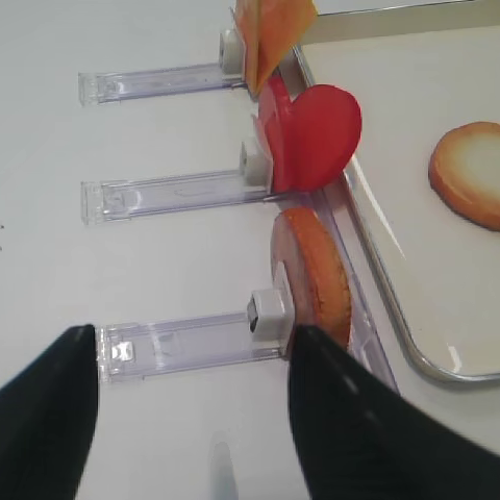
Projected onto the approach axis, the distance from the fingertips to the bun at pixel (476, 158) comes to 28.4 centimeters.
The bun at pixel (476, 158) lies to the gripper's right.
